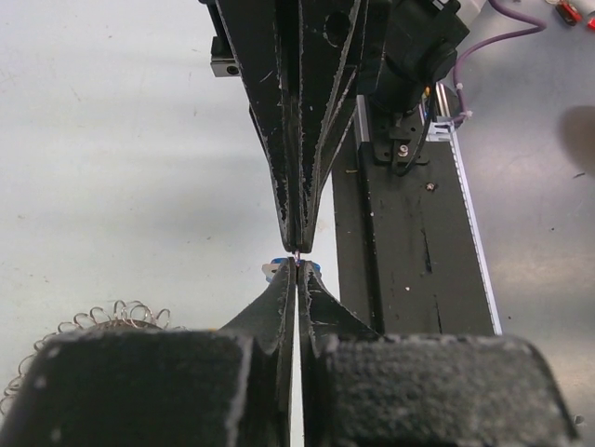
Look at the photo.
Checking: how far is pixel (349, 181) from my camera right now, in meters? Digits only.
0.440
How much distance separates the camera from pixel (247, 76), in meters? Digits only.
0.120
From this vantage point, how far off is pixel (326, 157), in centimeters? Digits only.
16.0
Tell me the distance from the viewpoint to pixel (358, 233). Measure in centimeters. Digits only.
41.2
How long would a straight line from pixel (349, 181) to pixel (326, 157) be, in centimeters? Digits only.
28.5
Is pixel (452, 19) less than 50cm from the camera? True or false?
true
